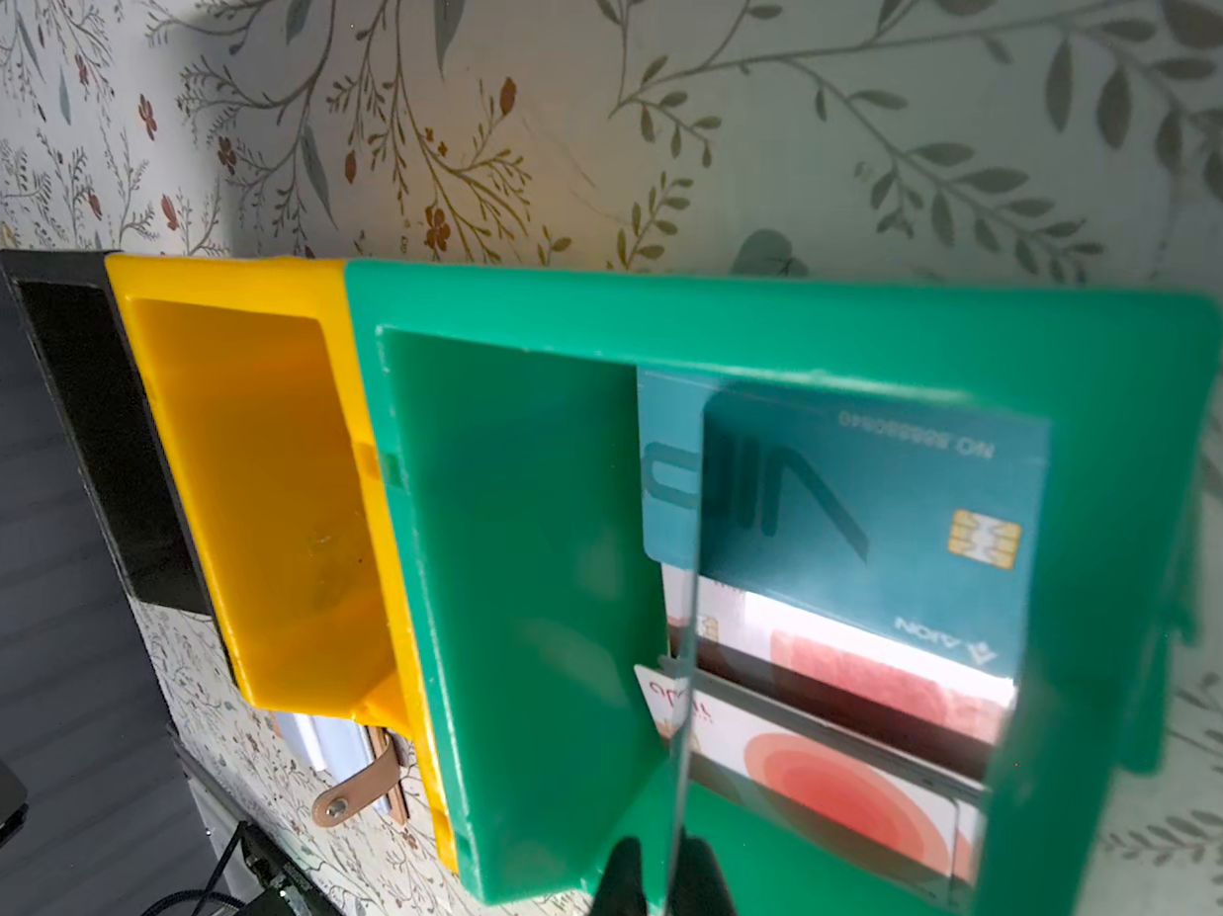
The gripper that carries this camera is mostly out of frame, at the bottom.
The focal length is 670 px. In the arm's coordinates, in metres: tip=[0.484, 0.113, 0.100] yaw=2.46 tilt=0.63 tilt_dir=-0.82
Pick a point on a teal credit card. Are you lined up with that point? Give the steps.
Teal credit card: pixel (864, 507)
Spot straight below the gripper: (858, 643)
Error right in the image ~ -0.001 m
Error up in the image ~ 0.031 m
Image right, in the arm's axes = (cos(yaw), sin(yaw)) = (cos(2.46), sin(2.46)) = (-0.777, 0.630)
Image up, in the arm's axes = (-sin(yaw), cos(yaw)) = (-0.630, -0.777)
Move = error right * image right + error up * image up = -0.001 * (-0.777, 0.630) + 0.031 * (-0.630, -0.777) = (-0.019, -0.025) m
Goal = tip + move = (0.484, 0.113) + (-0.019, -0.025) = (0.465, 0.088) m
Length of the move = sqrt((-0.019)**2 + (-0.025)**2) = 0.031 m
Lined up (within 0.02 m)? 0.031 >= 0.02, so no
